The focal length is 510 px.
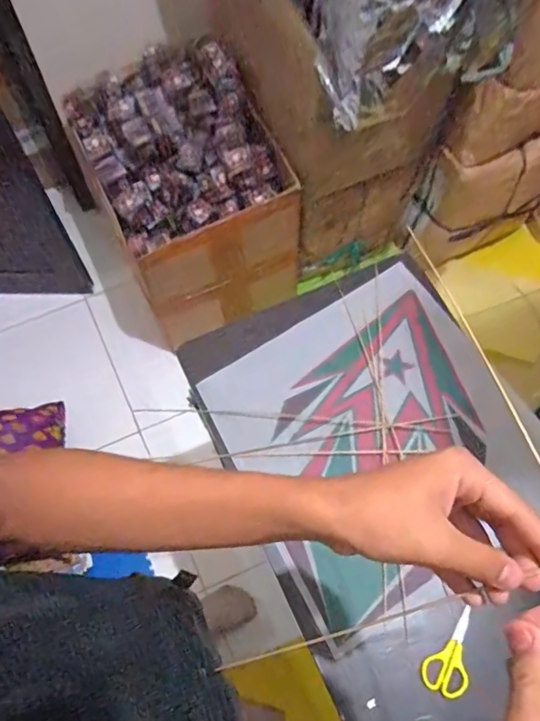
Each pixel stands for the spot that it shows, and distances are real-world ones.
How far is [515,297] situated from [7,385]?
168.1 centimetres

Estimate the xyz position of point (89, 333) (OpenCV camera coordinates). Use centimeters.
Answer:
(-61.1, -7.4, 175.5)

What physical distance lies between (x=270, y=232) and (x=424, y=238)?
0.498m

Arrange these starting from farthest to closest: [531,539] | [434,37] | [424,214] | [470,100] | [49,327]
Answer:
[49,327]
[424,214]
[470,100]
[434,37]
[531,539]

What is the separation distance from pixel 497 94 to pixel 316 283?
631mm

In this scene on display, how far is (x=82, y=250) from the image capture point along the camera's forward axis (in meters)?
1.908

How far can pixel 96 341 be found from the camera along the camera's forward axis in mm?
1770

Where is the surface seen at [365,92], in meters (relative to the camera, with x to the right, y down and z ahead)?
(0.167, -0.454, 1.026)

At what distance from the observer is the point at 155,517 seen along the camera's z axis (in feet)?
1.063

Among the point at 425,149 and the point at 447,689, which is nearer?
the point at 447,689

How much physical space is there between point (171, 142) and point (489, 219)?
0.883 metres

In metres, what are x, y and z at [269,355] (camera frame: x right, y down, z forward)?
(-0.002, 0.000, 0.758)

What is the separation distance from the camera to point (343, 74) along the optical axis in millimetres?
1045

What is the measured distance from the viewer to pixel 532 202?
168.6 centimetres

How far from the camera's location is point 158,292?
53.97 inches

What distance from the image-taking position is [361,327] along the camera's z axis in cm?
77.7

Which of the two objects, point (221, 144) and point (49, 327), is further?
point (49, 327)

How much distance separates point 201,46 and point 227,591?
53.78 inches

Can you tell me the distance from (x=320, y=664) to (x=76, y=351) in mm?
1468

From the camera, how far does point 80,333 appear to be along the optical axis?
1.749m

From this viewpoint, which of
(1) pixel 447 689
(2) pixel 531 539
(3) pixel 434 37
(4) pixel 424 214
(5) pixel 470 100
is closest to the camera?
(2) pixel 531 539

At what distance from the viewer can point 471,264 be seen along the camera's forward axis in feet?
5.630

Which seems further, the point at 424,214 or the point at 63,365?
the point at 63,365
